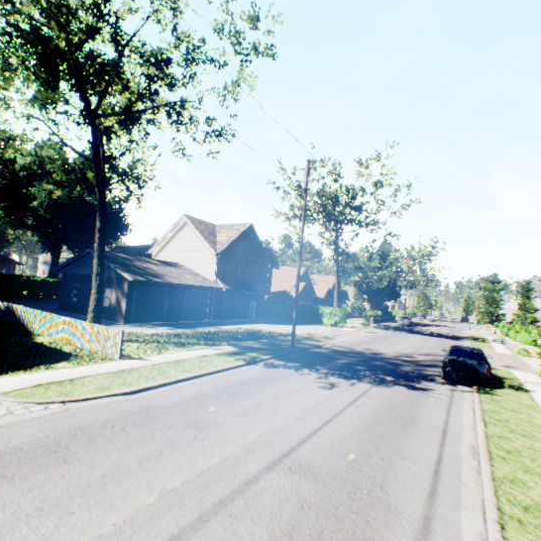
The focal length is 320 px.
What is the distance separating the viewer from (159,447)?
21.2ft

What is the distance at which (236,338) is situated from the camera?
21.8 m

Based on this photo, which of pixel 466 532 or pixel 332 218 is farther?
pixel 332 218

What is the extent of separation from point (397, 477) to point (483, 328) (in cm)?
7560

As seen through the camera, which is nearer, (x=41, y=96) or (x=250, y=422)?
(x=250, y=422)

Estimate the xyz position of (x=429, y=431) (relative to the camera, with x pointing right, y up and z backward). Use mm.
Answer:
(4422, -4520, -8990)

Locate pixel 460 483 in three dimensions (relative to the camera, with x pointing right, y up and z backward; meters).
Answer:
(3.80, -4.29, -6.48)

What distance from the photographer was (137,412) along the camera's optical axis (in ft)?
26.4

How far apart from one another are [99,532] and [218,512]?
1.64m

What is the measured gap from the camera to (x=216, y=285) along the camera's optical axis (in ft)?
103

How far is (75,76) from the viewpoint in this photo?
1372 cm

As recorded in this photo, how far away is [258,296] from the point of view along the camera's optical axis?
131ft

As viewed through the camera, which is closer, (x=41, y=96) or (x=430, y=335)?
(x=41, y=96)

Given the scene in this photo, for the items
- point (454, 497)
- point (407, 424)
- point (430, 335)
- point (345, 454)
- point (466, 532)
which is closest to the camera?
point (466, 532)

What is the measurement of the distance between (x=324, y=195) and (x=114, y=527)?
1381 inches

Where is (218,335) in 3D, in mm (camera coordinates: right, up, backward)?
(-3757, -4685, -22434)

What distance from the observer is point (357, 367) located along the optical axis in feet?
54.5

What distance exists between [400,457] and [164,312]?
77.1 ft

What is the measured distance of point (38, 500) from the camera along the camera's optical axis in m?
4.56

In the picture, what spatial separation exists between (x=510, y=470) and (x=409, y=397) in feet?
16.5

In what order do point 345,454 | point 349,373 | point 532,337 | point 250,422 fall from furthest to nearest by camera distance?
1. point 532,337
2. point 349,373
3. point 250,422
4. point 345,454

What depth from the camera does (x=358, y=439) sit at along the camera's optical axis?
7.95 m

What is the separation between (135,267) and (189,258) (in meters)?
8.92
